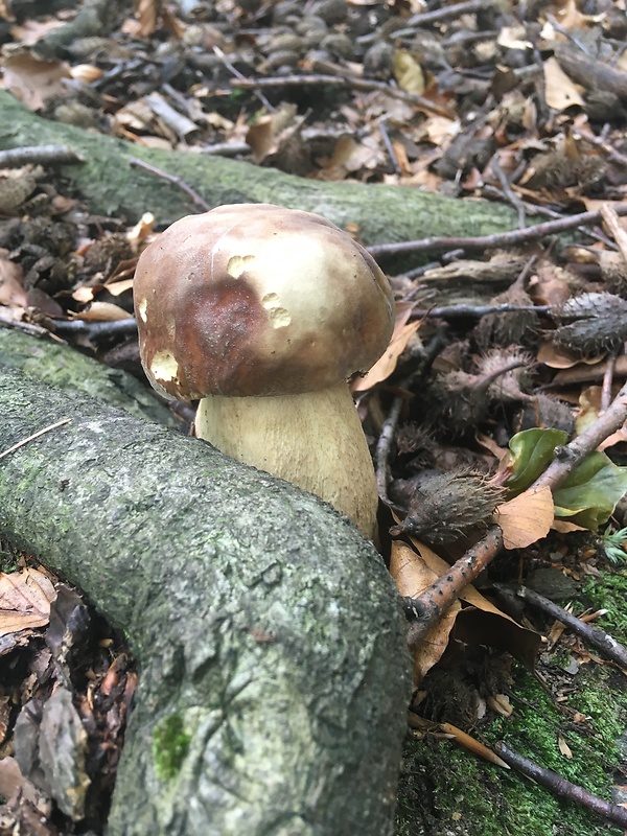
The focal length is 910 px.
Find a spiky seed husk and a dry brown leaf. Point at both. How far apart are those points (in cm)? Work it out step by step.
Spiky seed husk: pixel (449, 506), depth ≈ 19.4 cm
Dry brown leaf: pixel (412, 587), depth ≈ 19.2 cm
Offset across the image ≈ 1.9 cm
Depth offset = 19.4 − 19.2 = 0.2 cm
Total distance = √(offset across the image² + depth offset²) = √(1.9² + 0.2²) = 1.9 cm
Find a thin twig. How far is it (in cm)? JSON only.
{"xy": [340, 80], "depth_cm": 41.0}
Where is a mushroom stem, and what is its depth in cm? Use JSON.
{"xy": [300, 444], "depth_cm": 20.8}
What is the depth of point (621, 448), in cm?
23.9
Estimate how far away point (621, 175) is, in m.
0.322
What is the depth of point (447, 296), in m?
0.286
